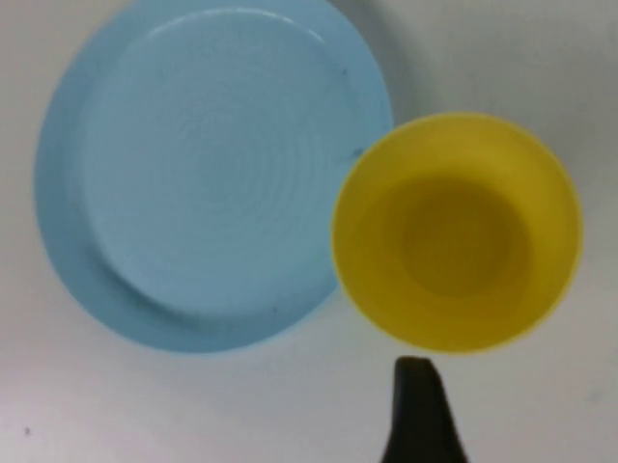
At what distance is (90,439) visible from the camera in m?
0.32

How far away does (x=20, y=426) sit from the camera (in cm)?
33.6

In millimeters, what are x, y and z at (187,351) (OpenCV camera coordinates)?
(-59, 59, 303)

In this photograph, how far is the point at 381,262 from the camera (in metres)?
0.27

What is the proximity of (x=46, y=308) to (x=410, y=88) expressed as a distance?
236 mm

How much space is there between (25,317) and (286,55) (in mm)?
211

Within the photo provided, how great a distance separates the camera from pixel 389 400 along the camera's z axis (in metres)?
0.28

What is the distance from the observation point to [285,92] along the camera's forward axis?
30.2cm

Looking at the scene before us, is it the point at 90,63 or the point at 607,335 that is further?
the point at 90,63

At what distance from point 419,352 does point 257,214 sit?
10.7 cm

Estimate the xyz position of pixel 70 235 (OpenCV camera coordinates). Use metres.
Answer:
(-0.127, -0.001, 0.325)

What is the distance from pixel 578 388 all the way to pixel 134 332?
0.22 m

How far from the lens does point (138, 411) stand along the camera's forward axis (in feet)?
1.04

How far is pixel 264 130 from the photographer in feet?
1.00

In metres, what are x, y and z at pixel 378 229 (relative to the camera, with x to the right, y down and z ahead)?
(0.036, -0.004, 0.272)

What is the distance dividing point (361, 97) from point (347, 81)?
0.01 m

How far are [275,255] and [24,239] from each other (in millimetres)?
157

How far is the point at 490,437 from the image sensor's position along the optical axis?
0.27 metres

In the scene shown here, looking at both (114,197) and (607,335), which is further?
(114,197)

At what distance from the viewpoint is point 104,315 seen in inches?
12.38
